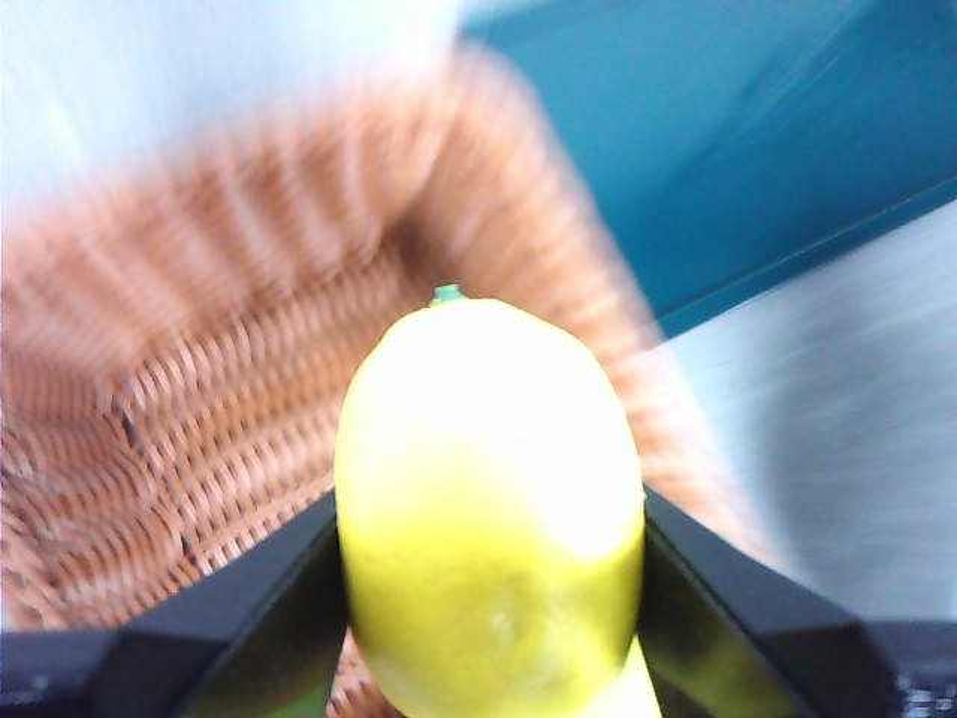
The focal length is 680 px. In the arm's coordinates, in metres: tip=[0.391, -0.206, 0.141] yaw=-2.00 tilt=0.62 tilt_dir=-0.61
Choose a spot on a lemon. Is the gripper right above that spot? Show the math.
Lemon: at (492, 510)
Going straight down, the gripper lands at: (489, 497)
Gap right in the image ~ -0.005 m
Gap up in the image ~ -0.003 m
Image right, in the arm's axes = (cos(yaw), sin(yaw)) = (cos(-2.00), sin(-2.00)) = (-0.416, -0.909)
Image up, in the arm's axes = (-sin(yaw), cos(yaw)) = (0.909, -0.416)
Move = gap right * image right + gap up * image up = -0.005 * (-0.416, -0.909) + (-0.003) * (0.909, -0.416) = (-0.001, 0.006) m
New position = tip + move = (0.391, -0.206) + (-0.001, 0.006) = (0.390, -0.200) m
Length of the move = sqrt((-0.001)**2 + 0.006**2) = 0.006 m
Lined up (within 0.02 m)? 0.006 < 0.02, so yes
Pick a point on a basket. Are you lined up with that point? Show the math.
Basket: at (196, 406)
Going straight down, the gripper lands at: (489, 497)
Gap right in the image ~ -0.092 m
Gap up in the image ~ 0.038 m
Image right, in the arm's axes = (cos(yaw), sin(yaw)) = (cos(-2.00), sin(-2.00)) = (-0.416, -0.909)
Image up, in the arm's axes = (-sin(yaw), cos(yaw)) = (0.909, -0.416)
Move = gap right * image right + gap up * image up = -0.092 * (-0.416, -0.909) + 0.038 * (0.909, -0.416) = (0.073, 0.068) m
New position = tip + move = (0.391, -0.206) + (0.073, 0.068) = (0.464, -0.138) m
Length of the move = sqrt(0.073**2 + 0.068**2) = 0.100 m
Lined up (within 0.02 m)? 0.100 >= 0.02, so no
